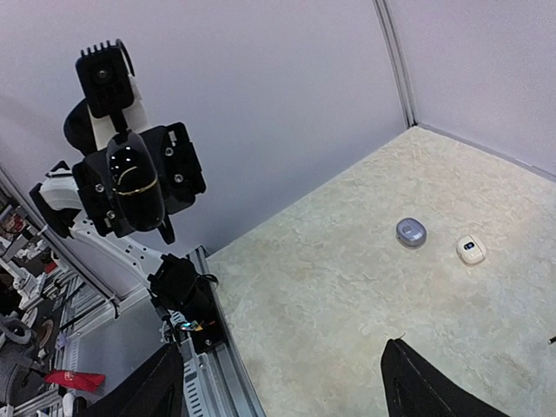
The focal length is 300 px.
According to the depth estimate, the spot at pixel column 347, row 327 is 0.438 m from the camera.
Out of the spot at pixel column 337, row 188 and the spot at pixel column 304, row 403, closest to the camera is the spot at pixel column 304, row 403.
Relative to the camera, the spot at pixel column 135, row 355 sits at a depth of 0.550 m.
